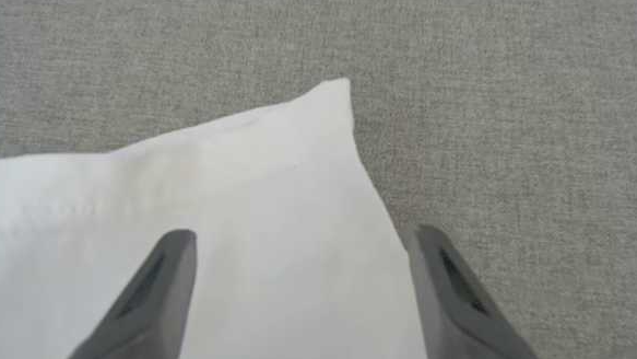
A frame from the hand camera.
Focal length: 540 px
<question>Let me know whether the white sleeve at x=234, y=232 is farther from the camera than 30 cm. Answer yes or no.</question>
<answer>No.</answer>
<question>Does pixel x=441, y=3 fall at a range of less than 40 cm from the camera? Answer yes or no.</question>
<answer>Yes.</answer>
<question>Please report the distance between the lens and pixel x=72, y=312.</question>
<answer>12.7 cm.</answer>
